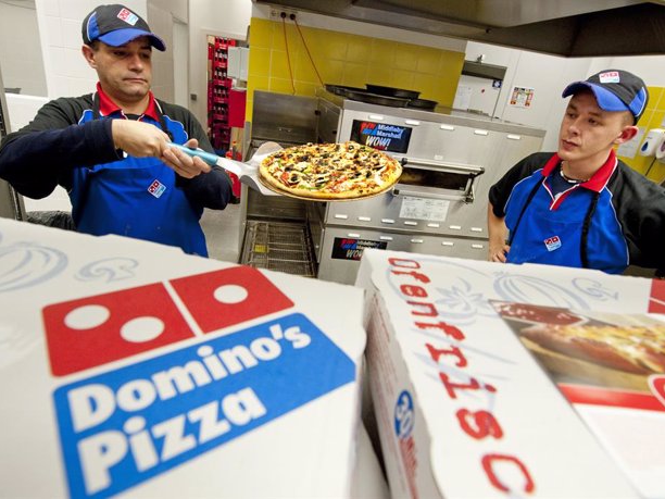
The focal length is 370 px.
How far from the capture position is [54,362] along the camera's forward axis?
341mm

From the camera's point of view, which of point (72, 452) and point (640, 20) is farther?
point (640, 20)

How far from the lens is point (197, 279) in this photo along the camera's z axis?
0.49 m

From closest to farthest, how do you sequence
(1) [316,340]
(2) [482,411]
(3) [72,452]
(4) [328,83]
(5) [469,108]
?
(3) [72,452], (2) [482,411], (1) [316,340], (4) [328,83], (5) [469,108]

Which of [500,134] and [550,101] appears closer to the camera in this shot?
[500,134]

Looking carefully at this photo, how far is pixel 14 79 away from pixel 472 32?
5.44 m

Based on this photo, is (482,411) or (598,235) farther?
(598,235)

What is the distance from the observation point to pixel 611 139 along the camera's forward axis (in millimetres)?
1267

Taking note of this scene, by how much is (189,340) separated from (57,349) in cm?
12

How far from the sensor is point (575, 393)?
0.38 meters

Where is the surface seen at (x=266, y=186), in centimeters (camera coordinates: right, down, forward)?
(-21, -20, 117)

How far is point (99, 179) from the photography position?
125cm

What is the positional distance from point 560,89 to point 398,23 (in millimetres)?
2542

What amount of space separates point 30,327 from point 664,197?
1638 mm

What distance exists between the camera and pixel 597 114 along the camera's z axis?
125 cm

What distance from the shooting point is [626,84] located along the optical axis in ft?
3.97

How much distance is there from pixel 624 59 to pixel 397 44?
9.51 feet

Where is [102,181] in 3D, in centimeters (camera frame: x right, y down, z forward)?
(-77, -23, 125)

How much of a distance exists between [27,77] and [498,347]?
635 cm

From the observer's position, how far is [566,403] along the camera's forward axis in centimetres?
37

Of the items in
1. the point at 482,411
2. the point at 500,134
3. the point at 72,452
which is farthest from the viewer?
the point at 500,134

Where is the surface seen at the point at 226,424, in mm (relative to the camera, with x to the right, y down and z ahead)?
(-90, 148, 316)

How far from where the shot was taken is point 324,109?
92.7 inches
